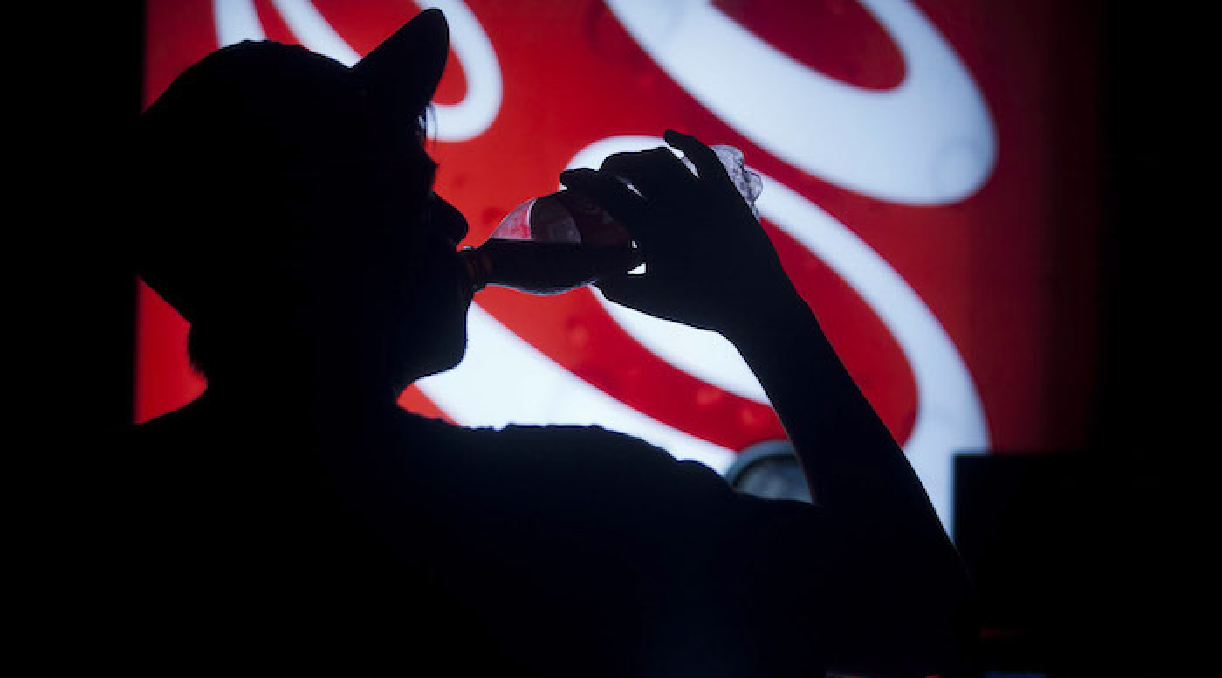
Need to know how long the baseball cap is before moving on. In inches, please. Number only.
10.2
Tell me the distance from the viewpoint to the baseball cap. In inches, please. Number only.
21.8
